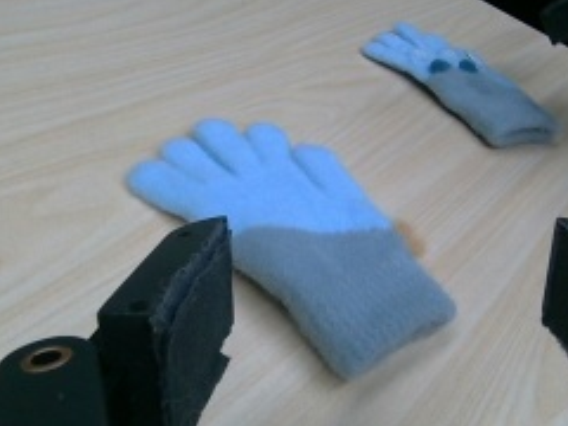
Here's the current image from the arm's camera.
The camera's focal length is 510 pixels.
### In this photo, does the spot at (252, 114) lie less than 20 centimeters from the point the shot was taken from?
Nope.

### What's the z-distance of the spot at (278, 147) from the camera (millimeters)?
237 millimeters.

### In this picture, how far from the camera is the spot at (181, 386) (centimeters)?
7.7 centimeters.

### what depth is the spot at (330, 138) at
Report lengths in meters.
0.264 meters.

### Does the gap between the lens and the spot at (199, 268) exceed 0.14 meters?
Nope.

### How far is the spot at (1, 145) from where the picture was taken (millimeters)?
218 millimeters.

